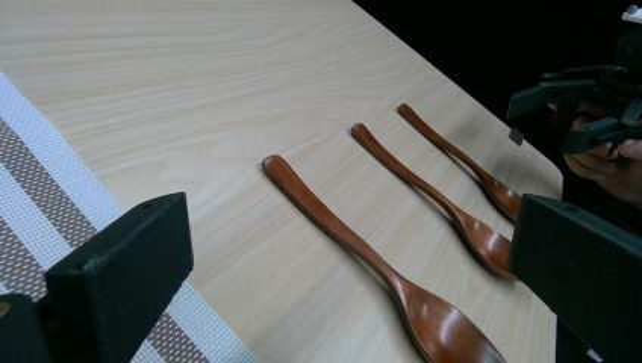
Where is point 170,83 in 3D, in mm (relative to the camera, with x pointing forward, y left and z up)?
(225, 104, 67)

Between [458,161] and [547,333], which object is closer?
[547,333]

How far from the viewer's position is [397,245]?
0.726ft

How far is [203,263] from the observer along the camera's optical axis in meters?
0.155

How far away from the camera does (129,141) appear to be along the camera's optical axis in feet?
0.594

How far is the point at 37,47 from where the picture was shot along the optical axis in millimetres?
194

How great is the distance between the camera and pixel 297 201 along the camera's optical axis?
0.663 ft

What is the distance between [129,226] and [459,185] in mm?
297

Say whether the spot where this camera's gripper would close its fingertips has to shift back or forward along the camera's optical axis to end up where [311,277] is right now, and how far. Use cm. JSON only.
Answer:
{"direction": "forward", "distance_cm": 6.3}

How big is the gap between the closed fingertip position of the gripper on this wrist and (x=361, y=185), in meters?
0.134

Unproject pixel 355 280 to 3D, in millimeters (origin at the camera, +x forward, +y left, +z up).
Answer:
(188, -19, -56)

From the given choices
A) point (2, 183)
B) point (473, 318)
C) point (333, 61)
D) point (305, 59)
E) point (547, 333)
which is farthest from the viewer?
point (333, 61)

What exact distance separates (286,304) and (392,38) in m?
0.471

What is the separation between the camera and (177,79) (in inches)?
9.13

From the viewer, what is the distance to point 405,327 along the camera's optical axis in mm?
182

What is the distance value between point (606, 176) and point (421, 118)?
209mm

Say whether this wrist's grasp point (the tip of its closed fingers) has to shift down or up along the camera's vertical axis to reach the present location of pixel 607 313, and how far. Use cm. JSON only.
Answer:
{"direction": "down", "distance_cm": 1.9}

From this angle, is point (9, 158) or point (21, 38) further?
point (21, 38)

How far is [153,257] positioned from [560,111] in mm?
407

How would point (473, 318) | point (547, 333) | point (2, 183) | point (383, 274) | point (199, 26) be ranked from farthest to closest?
point (199, 26) > point (547, 333) > point (473, 318) > point (383, 274) > point (2, 183)

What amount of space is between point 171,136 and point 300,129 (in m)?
0.096

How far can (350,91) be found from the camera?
336 mm

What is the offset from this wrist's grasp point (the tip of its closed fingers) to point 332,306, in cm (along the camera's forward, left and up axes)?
(5.7, 0.4, -5.7)

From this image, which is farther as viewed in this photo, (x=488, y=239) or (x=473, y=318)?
(x=488, y=239)

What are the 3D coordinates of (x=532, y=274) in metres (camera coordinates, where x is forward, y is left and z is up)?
(0.083, -0.054, -0.024)

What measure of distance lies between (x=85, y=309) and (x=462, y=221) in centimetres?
25.0

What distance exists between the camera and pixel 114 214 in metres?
0.152
